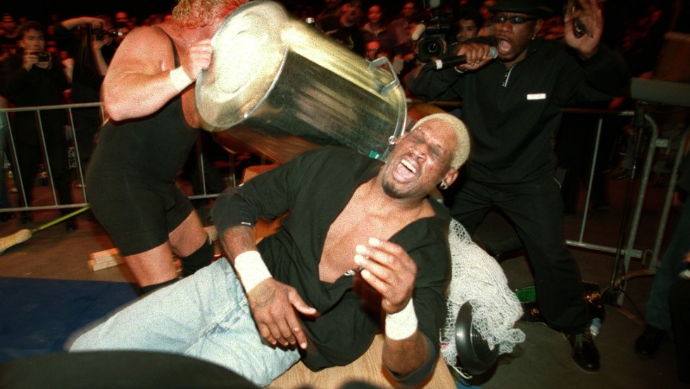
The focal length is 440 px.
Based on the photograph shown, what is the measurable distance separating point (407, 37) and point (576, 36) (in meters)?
4.20

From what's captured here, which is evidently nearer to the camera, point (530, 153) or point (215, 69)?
point (215, 69)

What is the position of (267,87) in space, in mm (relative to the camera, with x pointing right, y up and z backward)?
(-347, 476, -1940)

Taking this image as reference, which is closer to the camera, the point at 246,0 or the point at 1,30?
the point at 246,0

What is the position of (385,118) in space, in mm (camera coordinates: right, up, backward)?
(214, 401, -2305)

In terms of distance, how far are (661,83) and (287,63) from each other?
2.62m

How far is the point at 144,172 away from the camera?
204 cm

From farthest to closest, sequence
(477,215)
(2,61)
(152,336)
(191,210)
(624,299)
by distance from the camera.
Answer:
(2,61) > (624,299) > (477,215) > (191,210) > (152,336)

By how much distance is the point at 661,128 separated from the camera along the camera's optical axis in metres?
5.81

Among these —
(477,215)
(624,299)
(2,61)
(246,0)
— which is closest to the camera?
(246,0)

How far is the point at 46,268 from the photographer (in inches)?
153

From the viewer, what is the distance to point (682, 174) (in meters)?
2.89

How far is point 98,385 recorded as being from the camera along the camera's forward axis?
2.32 feet

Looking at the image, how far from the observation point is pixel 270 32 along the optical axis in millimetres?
2006

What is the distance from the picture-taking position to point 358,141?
231cm

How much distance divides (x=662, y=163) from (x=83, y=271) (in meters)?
7.38

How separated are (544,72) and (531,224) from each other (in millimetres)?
910

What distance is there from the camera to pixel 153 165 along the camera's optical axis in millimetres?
2051

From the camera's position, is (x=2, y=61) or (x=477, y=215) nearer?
(x=477, y=215)

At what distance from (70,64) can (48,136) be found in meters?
1.58

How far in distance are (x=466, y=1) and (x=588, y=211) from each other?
23.5 ft

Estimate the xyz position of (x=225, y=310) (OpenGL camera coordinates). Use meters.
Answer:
(-0.51, -0.50, -1.87)

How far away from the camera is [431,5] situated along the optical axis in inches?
106
